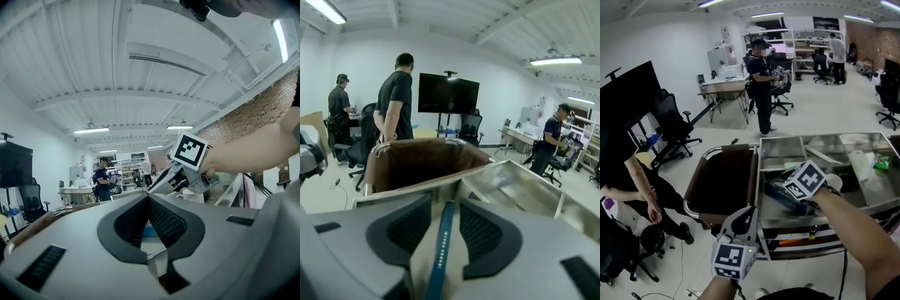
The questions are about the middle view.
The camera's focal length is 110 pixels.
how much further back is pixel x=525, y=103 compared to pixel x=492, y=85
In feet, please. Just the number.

1.6

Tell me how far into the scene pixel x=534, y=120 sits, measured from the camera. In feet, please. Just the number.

8.6

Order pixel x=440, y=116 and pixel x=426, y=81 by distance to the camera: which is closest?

pixel x=426, y=81

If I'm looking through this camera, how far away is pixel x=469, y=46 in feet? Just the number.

5.8

